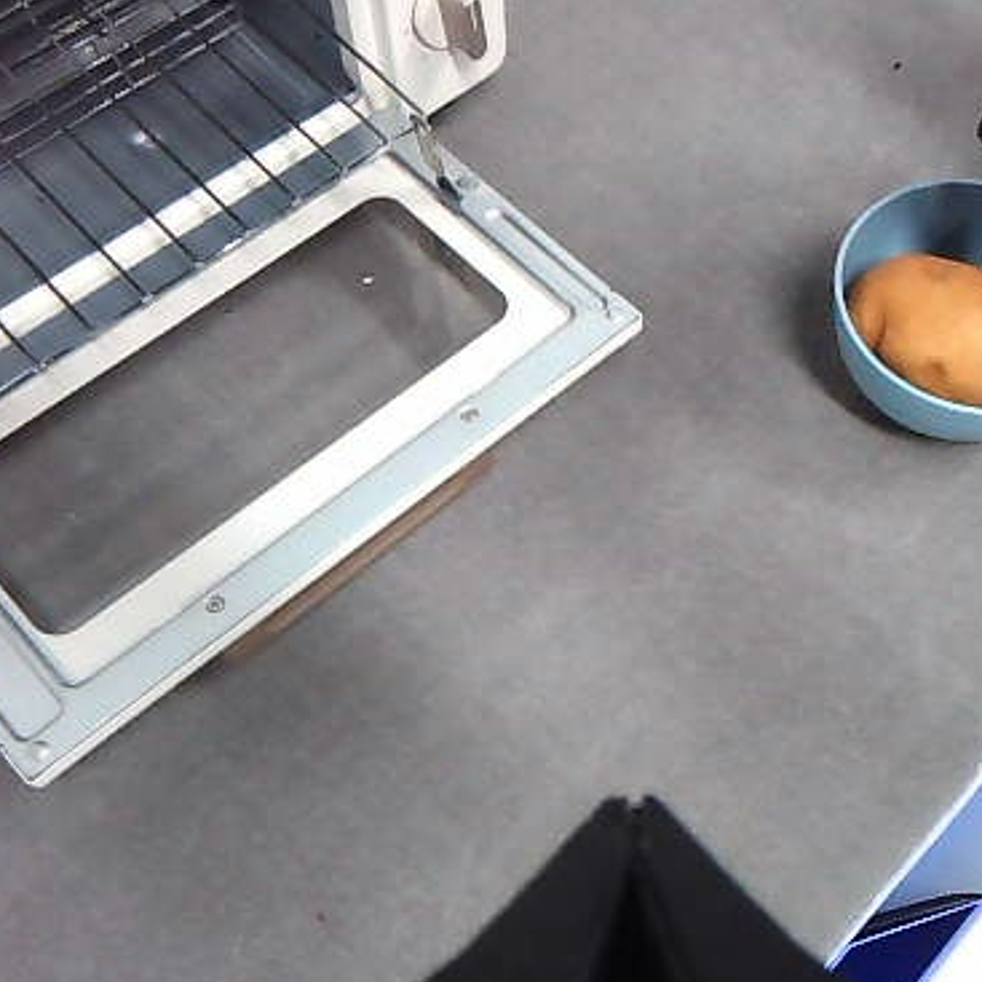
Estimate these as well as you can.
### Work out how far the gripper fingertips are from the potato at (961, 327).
Approximately 42.5cm

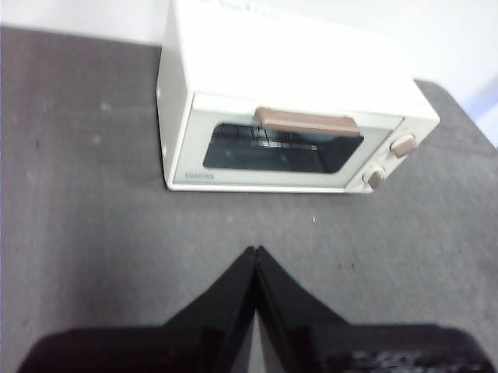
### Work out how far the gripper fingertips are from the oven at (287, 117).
Approximately 30.9cm

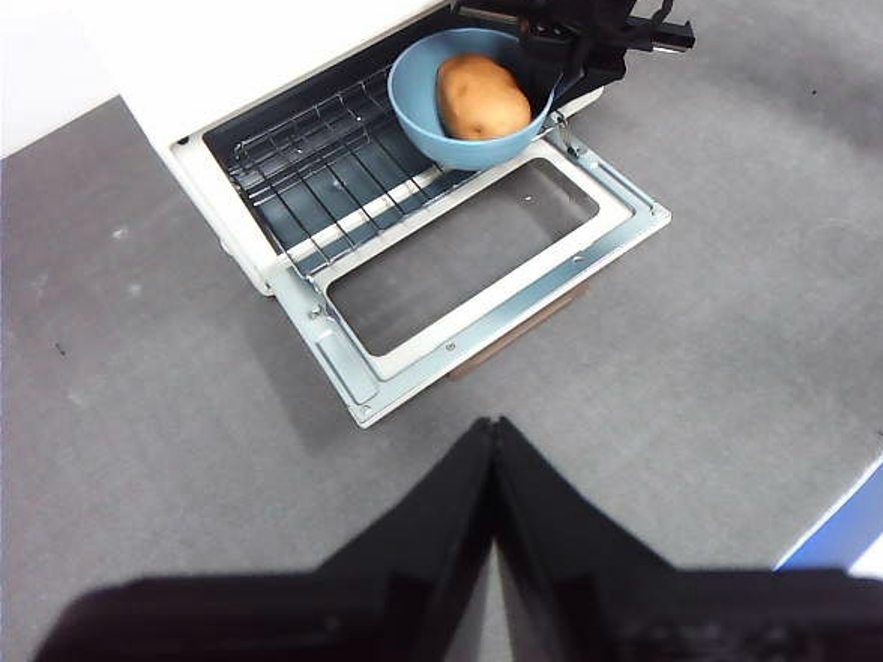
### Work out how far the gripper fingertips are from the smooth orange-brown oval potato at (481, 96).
Approximately 43.4cm

